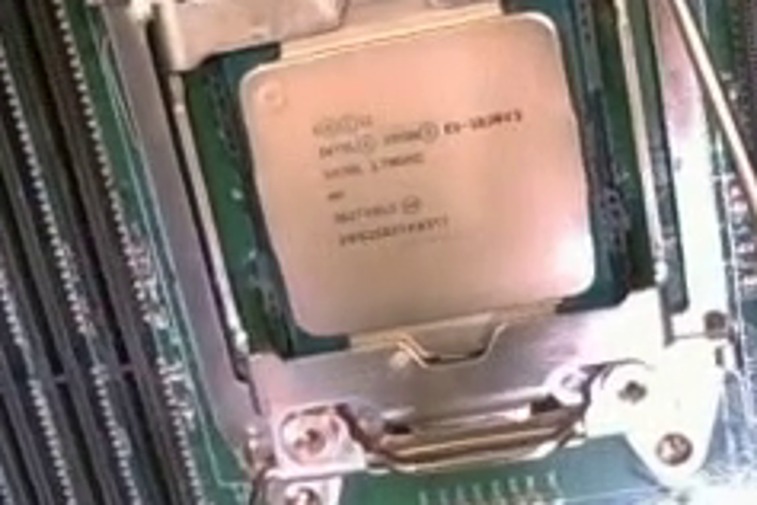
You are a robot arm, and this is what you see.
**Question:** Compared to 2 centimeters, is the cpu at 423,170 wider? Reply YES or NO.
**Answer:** YES.

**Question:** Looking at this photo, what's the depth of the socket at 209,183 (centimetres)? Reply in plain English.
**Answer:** Its depth is about 17.5 centimeters.

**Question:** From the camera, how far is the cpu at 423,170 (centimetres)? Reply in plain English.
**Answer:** Around 16.6 centimeters.

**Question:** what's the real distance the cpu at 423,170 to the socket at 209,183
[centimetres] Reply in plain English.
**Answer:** Just about 3.1 centimeters.

